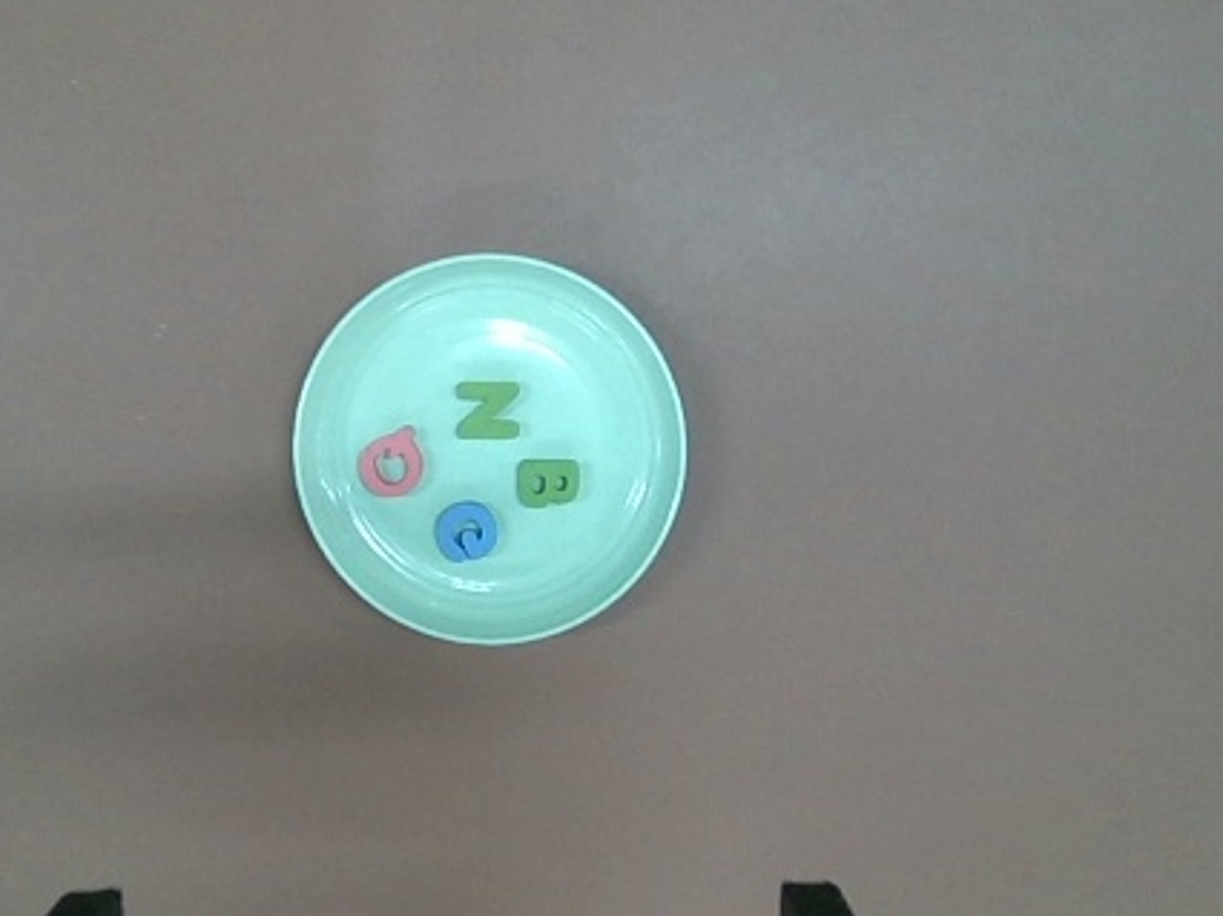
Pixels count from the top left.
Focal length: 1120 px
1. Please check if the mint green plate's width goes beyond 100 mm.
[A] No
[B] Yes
[B]
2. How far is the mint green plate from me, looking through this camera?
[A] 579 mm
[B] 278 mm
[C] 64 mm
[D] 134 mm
[A]
